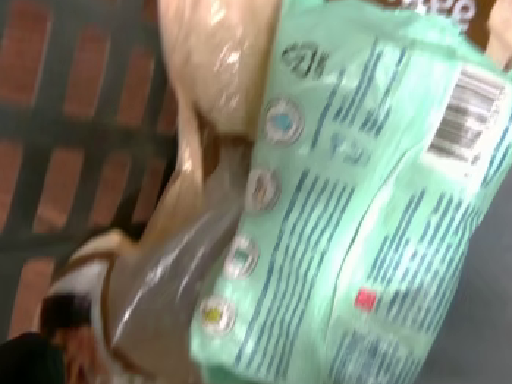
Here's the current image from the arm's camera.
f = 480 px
As the image shows it, is the barcode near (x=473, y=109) left or right of the teal packet?
right

So if the arm pushes the gripper 9.9 cm forward, do the fingertips end up past the teal packet or not?
yes

